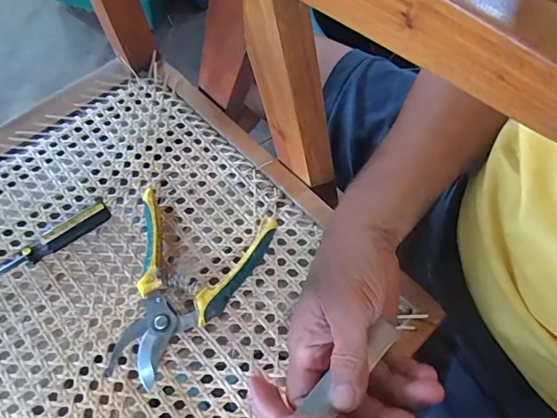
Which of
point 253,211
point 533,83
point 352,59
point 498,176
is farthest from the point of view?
point 352,59

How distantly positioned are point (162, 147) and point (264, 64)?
17.1 cm

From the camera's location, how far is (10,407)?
0.363 m

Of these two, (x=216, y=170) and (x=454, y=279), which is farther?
(x=216, y=170)

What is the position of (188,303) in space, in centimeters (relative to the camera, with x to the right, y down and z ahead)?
(-8.5, 9.0, 41.0)

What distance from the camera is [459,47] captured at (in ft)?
0.740

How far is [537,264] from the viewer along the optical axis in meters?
0.280

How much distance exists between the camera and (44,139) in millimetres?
488

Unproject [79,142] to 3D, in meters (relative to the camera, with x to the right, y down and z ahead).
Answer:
(-0.225, -0.075, 0.487)

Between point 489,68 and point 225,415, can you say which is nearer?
point 489,68

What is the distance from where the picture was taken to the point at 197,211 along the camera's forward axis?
45.1cm

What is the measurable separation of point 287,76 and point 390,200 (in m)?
0.132

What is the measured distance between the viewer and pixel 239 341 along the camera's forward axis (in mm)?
393

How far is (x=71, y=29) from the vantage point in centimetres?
120.9

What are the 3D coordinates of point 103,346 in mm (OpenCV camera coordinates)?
(-158, 124, 389)

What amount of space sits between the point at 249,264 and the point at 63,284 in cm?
18.0

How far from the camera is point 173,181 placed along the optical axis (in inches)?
18.39

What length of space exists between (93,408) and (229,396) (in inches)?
4.54

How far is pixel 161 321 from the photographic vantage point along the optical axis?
0.387 metres

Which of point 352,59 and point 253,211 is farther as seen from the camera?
point 352,59

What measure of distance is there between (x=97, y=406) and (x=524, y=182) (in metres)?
0.374

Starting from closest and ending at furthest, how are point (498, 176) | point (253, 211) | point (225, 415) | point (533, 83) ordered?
point (533, 83) < point (498, 176) < point (225, 415) < point (253, 211)

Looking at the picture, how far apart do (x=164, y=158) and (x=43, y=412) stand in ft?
0.873
